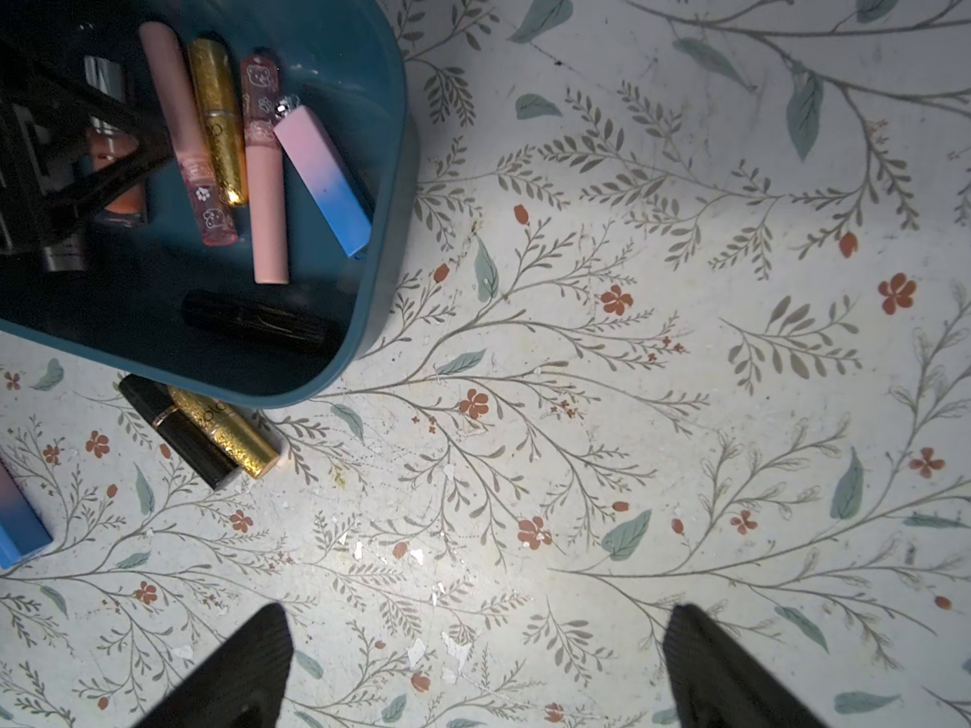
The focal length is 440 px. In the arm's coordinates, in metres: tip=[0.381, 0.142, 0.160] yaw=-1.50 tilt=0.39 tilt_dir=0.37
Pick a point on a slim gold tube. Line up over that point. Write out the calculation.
Slim gold tube: pixel (207, 55)
Where the gripper would land: (520, 455)
Gap right in the picture: about -0.153 m
Gap up in the picture: about 0.188 m
Picture right, in the arm's axes = (cos(yaw), sin(yaw)) = (cos(-1.50), sin(-1.50)) = (0.071, -0.997)
Picture up, in the arm's axes = (-sin(yaw), cos(yaw)) = (0.997, 0.071)
Move = gap right * picture right + gap up * picture up = -0.153 * (0.071, -0.997) + 0.188 * (0.997, 0.071) = (0.177, 0.166) m
Target = tip + move = (0.381, 0.142) + (0.177, 0.166) = (0.558, 0.308) m
Distance to move = sqrt(0.177^2 + 0.166^2) = 0.243 m
Lined up before the move (within 0.02 m)? 0.243 >= 0.02, so no
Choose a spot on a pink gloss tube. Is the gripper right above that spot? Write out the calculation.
Pink gloss tube: pixel (259, 71)
Where the gripper would land: (520, 455)
Gap right in the picture: about -0.128 m
Gap up in the picture: about 0.180 m
Picture right, in the arm's axes = (cos(yaw), sin(yaw)) = (cos(-1.50), sin(-1.50)) = (0.071, -0.997)
Picture up, in the arm's axes = (-sin(yaw), cos(yaw)) = (0.997, 0.071)
Move = gap right * picture right + gap up * picture up = -0.128 * (0.071, -0.997) + 0.180 * (0.997, 0.071) = (0.170, 0.140) m
Target = tip + move = (0.381, 0.142) + (0.170, 0.140) = (0.551, 0.282) m
Distance to move = sqrt(0.170^2 + 0.140^2) = 0.220 m
Lined up (within 0.02 m)? 0.220 >= 0.02, so no
